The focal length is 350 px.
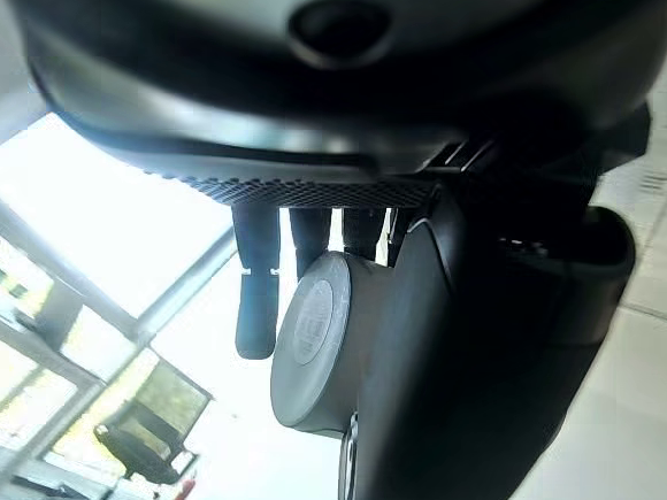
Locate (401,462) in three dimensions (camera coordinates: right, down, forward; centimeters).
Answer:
(1.5, 4.6, 7.2)

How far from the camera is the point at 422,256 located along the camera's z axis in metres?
0.070

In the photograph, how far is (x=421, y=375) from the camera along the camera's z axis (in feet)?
0.217

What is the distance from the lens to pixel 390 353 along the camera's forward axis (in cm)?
7.5

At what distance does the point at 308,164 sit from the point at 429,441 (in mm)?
61

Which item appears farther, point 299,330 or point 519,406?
point 299,330

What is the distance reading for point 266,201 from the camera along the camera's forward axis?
0.092m

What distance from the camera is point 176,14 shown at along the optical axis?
0.150 ft

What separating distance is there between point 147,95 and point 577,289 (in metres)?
0.076

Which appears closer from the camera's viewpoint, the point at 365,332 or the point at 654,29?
the point at 654,29

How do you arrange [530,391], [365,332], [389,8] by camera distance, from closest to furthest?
[389,8] → [530,391] → [365,332]

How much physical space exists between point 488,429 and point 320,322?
77 millimetres

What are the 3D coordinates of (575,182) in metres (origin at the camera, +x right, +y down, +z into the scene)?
(0.045, -0.013, 0.065)

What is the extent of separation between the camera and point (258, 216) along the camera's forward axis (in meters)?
0.130

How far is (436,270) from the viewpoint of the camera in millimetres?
64

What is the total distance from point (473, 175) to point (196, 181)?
2.12 inches

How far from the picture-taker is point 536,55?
0.049 m

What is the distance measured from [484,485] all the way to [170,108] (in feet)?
0.314

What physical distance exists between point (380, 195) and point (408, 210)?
0.053 m

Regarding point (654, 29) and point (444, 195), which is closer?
point (654, 29)

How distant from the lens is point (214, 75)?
50mm

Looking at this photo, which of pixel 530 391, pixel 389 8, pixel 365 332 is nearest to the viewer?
pixel 389 8

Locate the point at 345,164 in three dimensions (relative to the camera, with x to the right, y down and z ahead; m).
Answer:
(0.002, -0.015, 0.061)
